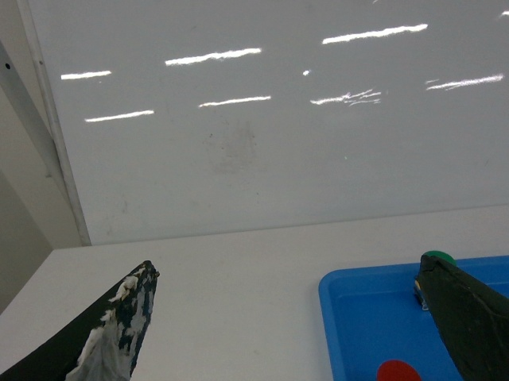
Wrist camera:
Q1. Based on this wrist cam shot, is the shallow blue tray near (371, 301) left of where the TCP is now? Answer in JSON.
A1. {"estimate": false}

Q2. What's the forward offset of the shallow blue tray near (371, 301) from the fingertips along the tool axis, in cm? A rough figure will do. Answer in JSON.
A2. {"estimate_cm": 22}

